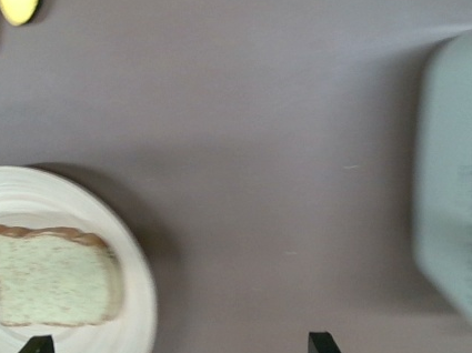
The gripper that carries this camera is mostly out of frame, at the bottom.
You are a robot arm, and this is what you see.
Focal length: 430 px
**Looking at the gripper, is the bread near (58, 274) off to its left or its right?**
The bread near (58, 274) lies to the gripper's left.

**Measured only along the gripper's pointing direction, how far away from the fingertips is the bread near (58, 274)?**
For the fingertips to be even with the bread near (58, 274), the arm must advance 297 mm.

